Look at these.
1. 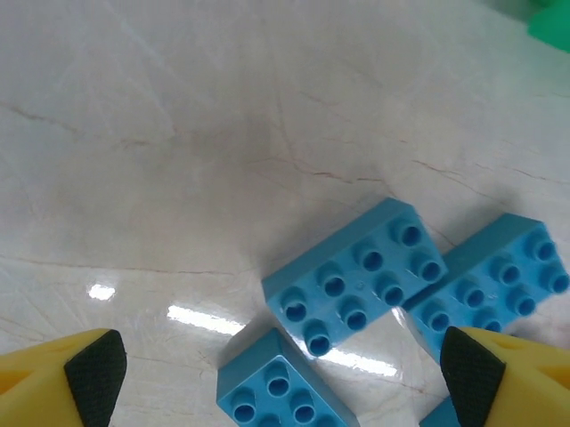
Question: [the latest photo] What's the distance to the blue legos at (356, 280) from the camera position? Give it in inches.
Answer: I'd estimate 5.0 inches.

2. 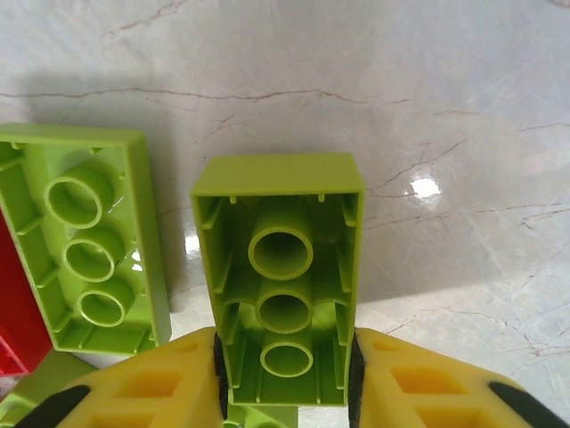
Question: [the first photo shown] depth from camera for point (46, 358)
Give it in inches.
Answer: Approximately 2.8 inches.

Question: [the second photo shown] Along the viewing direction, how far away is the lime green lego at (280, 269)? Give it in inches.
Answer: 3.0 inches.

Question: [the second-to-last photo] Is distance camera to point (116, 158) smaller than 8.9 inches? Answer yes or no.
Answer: yes

